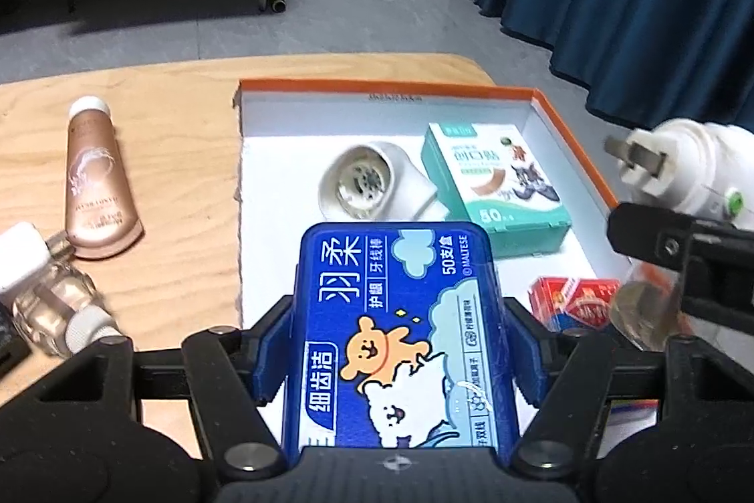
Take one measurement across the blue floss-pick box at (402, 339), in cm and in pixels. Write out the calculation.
Actual size: about 5.6 cm
Edges: (292, 342), (505, 337)
Size in pixels = sqrt((505 - 292)^2 + (342 - 337)^2) = 213 px
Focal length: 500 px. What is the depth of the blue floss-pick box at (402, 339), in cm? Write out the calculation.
Distance = focal length * actual size / size in pixels = 500 * 5.6 / 213 = 13.1 cm
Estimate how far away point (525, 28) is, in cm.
147.3
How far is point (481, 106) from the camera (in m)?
0.367
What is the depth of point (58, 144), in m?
0.309
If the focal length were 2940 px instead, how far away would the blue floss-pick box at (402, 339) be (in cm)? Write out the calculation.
Distance = focal length * actual size / size in pixels = 2940 * 5.6 / 213 = 77.3 cm
